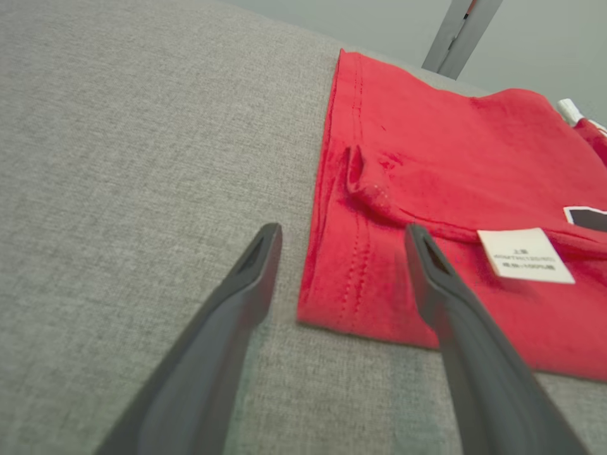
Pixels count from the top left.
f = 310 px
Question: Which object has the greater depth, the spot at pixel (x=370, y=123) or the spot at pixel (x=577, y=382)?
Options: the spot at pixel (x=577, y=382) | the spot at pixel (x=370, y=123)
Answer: the spot at pixel (x=370, y=123)

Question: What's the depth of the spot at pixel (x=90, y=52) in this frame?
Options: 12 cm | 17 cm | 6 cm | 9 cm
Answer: 17 cm

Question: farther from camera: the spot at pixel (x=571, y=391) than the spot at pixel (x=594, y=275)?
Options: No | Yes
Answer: No

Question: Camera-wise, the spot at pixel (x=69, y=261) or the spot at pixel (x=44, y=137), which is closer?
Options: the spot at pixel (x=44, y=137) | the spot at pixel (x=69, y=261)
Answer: the spot at pixel (x=69, y=261)

